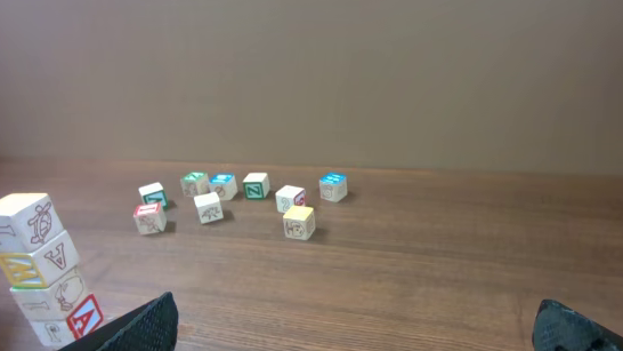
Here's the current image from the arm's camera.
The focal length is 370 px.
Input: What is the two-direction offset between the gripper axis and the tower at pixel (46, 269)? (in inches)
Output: The gripper should go 8.6 in left and 3.7 in down.
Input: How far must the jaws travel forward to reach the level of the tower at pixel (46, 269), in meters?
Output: Still 0.136 m.
